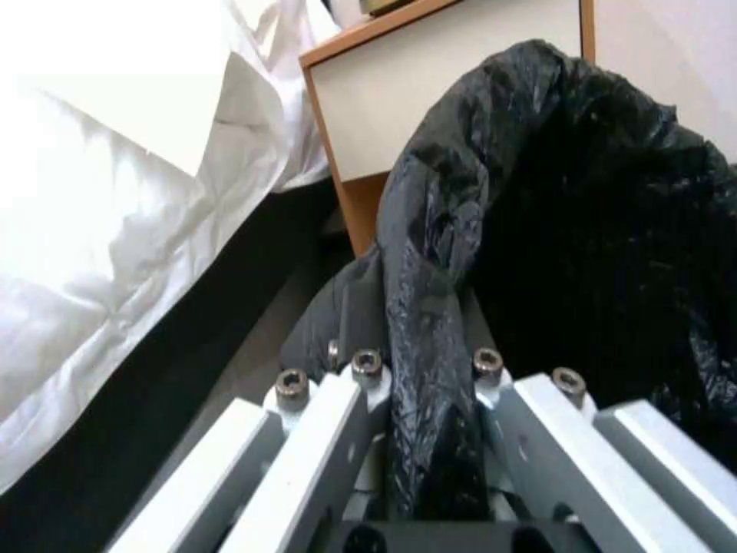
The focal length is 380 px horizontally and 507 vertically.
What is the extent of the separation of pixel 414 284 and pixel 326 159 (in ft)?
1.972

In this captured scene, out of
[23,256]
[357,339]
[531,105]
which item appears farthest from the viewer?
[23,256]

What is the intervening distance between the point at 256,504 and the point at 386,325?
55mm

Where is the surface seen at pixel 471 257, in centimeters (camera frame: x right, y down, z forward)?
(3.4, -0.4, 12.2)

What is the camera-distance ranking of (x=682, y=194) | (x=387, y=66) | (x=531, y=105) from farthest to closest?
(x=387, y=66) > (x=682, y=194) > (x=531, y=105)

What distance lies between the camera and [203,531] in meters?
0.065

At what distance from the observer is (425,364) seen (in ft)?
0.312

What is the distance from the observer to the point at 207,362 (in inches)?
19.58

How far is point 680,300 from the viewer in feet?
0.618

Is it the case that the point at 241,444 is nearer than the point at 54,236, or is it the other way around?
the point at 241,444

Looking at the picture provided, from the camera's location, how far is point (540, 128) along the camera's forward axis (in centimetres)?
15.9

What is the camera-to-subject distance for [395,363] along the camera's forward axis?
0.098 m

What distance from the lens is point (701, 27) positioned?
0.623 m

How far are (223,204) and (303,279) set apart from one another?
0.466m

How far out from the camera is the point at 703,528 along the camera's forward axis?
0.208 feet

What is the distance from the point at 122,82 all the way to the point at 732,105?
925 millimetres

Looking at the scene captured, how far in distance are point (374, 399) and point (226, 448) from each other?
3.6cm

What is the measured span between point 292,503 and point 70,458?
39.8 cm

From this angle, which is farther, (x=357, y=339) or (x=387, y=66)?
(x=387, y=66)

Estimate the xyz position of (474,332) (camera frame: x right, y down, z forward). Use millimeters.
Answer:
(31, 13, 109)

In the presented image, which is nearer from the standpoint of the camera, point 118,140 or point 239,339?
point 118,140

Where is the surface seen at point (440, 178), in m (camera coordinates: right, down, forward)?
(0.025, -0.025, 0.128)

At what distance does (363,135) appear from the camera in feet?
1.928
